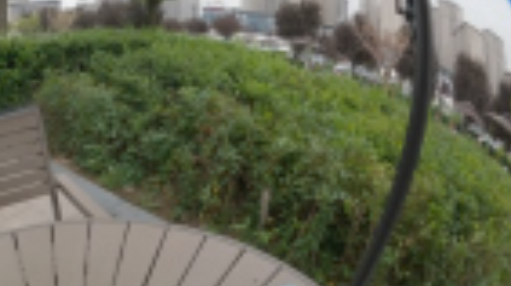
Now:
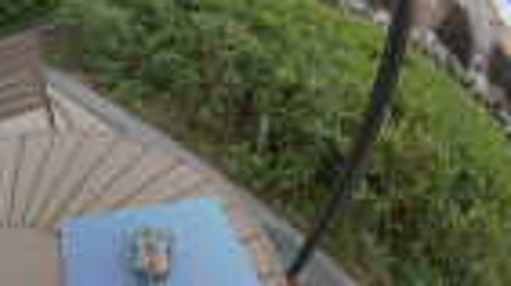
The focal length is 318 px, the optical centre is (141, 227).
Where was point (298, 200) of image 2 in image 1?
[307, 270]
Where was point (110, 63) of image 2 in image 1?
[97, 146]
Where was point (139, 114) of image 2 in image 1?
[130, 198]
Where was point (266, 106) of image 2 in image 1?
[266, 179]
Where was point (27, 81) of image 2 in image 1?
[28, 163]
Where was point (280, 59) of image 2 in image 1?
[273, 129]
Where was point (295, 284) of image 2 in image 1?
out of view
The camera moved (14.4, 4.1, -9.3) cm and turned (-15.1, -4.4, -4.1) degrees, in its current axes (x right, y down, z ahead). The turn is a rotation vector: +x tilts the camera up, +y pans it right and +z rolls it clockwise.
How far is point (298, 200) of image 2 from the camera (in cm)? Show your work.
Same point in image 1: (307, 270)
Lens distortion: too large to triangulate
Depth by eye ≈ 146.6 cm
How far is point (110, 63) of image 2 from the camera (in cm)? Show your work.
Same point in image 1: (97, 146)
Lens distortion: too large to triangulate
Depth by eye ≈ 221.0 cm
